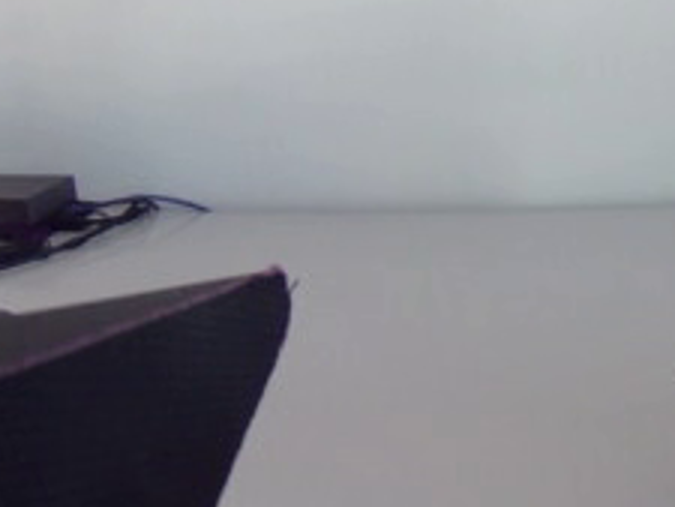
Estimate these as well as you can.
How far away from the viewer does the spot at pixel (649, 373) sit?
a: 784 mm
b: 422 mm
b: 422 mm
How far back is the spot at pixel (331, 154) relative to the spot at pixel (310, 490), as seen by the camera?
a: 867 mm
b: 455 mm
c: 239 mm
b: 455 mm
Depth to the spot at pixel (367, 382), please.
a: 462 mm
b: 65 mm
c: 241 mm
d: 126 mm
a: 462 mm
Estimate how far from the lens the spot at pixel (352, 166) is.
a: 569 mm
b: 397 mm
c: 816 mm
c: 816 mm
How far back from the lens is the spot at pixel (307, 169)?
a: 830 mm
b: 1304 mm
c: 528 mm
a: 830 mm
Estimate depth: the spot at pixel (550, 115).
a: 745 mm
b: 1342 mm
a: 745 mm
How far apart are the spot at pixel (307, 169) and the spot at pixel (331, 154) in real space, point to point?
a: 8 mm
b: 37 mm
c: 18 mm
b: 37 mm
